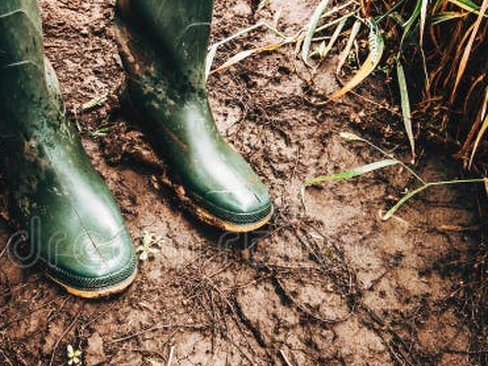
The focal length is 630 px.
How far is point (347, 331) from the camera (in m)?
0.614
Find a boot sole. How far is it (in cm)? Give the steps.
Pixel: (211, 216)
Edges: (161, 178), (257, 229)
Apparent size = sqrt((257 - 161)^2 + (229 - 178)^2) = 109 px
True size: about 11.6 cm
Depth = focal length * true size / apparent size = 630 * 11.6 / 109 = 67.0 cm
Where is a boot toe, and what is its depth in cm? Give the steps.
Pixel: (95, 263)
Edges: (49, 271), (134, 257)
Apparent size = sqrt((134 - 49)^2 + (271 - 257)^2) = 86 px
True size: about 8.4 cm
Depth = focal length * true size / apparent size = 630 * 8.4 / 86 = 61.5 cm
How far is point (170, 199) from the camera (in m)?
0.702
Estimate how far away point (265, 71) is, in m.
0.809
